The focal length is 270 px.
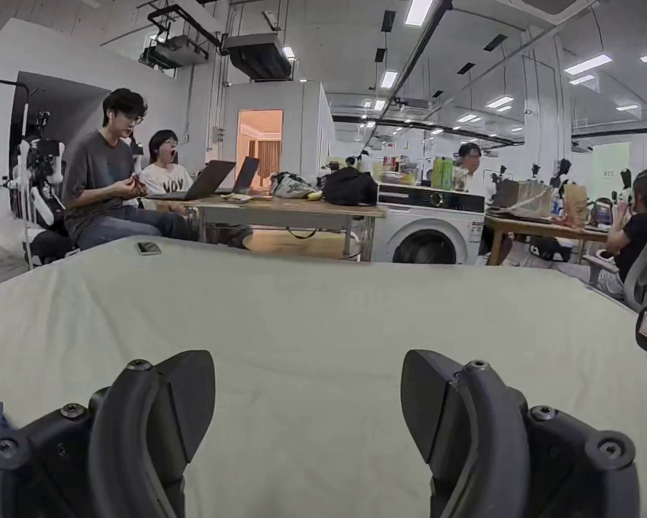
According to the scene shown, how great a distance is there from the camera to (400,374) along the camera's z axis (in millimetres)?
393

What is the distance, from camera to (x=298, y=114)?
552.2 cm

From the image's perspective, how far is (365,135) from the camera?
7349 mm

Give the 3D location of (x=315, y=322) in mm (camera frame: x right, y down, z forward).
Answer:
(-15, 129, 538)

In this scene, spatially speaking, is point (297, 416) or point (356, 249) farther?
point (356, 249)

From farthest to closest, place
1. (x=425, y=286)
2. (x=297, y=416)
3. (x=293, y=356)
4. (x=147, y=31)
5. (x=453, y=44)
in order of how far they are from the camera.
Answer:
1. (x=453, y=44)
2. (x=147, y=31)
3. (x=425, y=286)
4. (x=293, y=356)
5. (x=297, y=416)

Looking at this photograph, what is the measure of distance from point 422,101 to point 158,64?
7304 mm

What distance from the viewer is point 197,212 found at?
1273 millimetres

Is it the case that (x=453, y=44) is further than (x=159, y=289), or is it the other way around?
(x=453, y=44)

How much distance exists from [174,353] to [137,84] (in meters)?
5.685

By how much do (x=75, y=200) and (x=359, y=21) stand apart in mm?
7389

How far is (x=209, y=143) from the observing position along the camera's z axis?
5.266 meters

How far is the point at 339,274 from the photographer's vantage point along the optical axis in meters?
0.828

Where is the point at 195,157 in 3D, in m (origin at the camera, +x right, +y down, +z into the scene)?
(-2.860, -2.242, 5.226)

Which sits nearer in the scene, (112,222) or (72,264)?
(72,264)

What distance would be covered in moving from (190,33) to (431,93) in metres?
6.989

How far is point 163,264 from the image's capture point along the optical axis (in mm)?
733

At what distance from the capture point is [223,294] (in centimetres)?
60.5

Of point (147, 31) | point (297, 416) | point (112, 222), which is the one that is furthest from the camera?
point (147, 31)

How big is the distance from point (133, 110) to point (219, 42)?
16.508ft

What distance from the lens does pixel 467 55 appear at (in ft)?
18.561

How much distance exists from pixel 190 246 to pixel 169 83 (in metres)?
5.731

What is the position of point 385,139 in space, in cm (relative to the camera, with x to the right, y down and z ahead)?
(191.1, -350.6, 733.5)
